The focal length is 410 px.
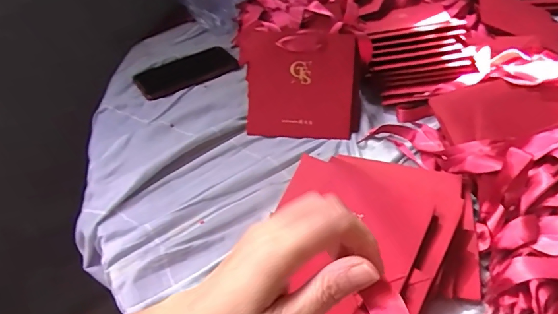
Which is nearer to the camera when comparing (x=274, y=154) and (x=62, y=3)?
(x=274, y=154)

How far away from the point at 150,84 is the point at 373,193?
0.416m

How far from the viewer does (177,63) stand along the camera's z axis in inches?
26.84

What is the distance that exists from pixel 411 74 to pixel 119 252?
44.8 centimetres

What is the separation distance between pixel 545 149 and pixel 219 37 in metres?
0.565

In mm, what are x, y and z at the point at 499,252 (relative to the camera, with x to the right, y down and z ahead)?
(209, 90, 387)

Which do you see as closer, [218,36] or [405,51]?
[405,51]

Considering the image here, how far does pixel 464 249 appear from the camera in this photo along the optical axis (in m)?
0.389

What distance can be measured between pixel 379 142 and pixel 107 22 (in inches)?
28.28

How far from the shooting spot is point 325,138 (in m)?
0.554

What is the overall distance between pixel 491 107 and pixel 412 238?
0.189m

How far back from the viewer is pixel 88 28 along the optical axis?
94.1 cm

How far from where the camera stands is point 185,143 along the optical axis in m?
0.530

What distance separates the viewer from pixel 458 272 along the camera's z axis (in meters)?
0.379

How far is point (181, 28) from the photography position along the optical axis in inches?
30.91

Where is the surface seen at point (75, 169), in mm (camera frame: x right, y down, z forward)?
(-380, 24, 763)

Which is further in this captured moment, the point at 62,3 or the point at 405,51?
the point at 62,3

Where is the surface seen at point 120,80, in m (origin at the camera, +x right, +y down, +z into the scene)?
(-0.266, -0.128, 0.684)

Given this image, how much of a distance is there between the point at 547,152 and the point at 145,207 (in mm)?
436

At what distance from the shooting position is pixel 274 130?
559 millimetres

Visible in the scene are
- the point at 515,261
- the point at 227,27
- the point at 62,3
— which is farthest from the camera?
the point at 62,3

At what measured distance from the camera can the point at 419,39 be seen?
60.0 centimetres

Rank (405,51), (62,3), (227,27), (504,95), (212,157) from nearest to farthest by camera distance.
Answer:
(504,95)
(212,157)
(405,51)
(227,27)
(62,3)
